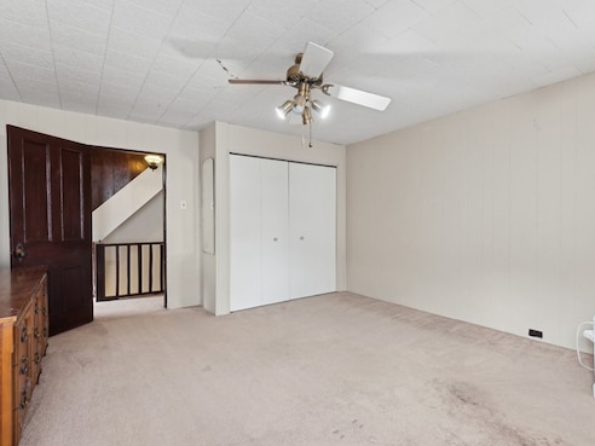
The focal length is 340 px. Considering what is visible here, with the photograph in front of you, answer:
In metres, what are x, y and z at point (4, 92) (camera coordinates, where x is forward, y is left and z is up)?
(3.32, 2.84, 1.26)

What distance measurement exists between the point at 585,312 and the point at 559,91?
2.03 meters

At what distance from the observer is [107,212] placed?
5.73 m

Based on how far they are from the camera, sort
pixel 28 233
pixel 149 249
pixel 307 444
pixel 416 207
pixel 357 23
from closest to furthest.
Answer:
pixel 307 444, pixel 357 23, pixel 28 233, pixel 416 207, pixel 149 249

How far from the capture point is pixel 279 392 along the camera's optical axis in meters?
2.35

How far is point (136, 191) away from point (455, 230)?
16.7ft

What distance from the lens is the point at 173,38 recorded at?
7.67ft

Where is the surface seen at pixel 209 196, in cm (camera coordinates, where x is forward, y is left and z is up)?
(448, 115, 35)

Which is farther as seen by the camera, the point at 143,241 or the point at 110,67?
the point at 143,241

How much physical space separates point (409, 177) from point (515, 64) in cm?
194

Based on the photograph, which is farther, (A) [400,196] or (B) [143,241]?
(B) [143,241]

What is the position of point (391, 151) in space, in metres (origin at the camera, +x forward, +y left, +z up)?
(4.82, -1.34, 1.01)

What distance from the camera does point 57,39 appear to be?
236cm

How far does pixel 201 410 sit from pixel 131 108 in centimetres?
320

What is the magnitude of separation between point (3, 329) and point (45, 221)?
2.34 meters

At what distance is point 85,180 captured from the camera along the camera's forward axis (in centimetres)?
388

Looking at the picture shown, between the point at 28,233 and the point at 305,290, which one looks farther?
the point at 305,290

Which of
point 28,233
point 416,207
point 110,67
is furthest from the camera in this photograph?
point 416,207

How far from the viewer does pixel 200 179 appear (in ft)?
15.6

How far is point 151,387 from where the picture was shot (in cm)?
242

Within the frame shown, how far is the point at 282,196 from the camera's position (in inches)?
194

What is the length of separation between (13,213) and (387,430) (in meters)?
3.65

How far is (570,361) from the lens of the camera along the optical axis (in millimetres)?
2783
